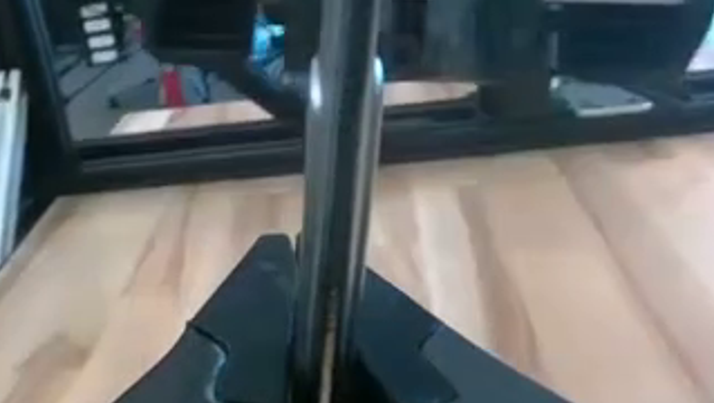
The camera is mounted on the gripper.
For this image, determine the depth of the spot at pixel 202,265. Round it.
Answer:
about 44 cm
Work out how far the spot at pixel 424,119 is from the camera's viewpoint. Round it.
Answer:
about 56 cm
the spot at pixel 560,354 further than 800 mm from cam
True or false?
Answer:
false
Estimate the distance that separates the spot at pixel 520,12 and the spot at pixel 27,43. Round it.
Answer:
about 40 cm
